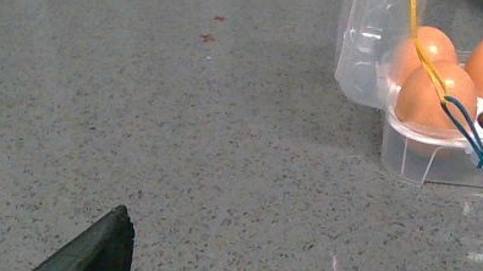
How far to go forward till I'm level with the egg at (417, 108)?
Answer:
5.9 inches
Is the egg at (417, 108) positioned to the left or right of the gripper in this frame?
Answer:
Right
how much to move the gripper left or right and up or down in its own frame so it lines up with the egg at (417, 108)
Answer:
Right 2.4 inches and down 2.1 inches
